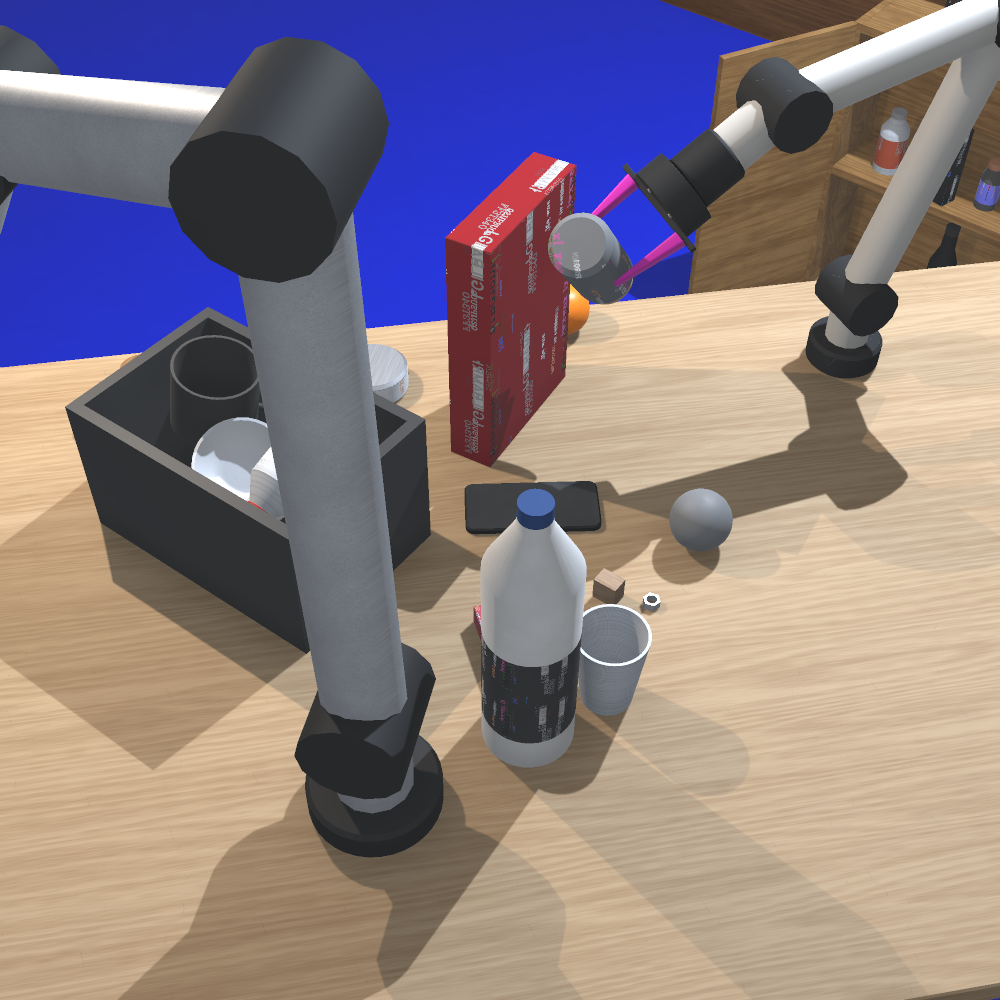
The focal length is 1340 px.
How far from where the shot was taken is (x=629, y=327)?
170.0 centimetres

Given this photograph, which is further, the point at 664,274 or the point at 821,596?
the point at 664,274

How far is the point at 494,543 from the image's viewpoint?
110.6cm

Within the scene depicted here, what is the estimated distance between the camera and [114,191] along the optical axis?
0.810m

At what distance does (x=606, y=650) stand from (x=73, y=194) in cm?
255.1

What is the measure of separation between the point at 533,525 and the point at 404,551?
38.7 cm

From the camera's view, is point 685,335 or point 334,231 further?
point 685,335

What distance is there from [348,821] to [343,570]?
32.3cm

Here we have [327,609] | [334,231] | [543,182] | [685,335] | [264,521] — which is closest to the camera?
[334,231]

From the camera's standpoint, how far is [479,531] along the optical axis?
1.448 metres

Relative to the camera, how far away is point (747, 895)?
116.2 centimetres

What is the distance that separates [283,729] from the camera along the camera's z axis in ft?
4.191

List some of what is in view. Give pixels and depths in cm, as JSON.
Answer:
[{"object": "mug", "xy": [211, 377], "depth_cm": 141.9}, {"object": "bottle", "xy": [531, 635], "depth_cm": 110.7}]

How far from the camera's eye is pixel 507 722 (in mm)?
1205

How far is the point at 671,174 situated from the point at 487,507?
15.89 inches

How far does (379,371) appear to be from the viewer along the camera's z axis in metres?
1.585

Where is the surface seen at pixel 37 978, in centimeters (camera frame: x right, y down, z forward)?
(-38.1, 39.4, 110.7)

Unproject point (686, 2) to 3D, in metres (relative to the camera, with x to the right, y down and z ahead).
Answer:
(0.564, -1.506, 4.064)
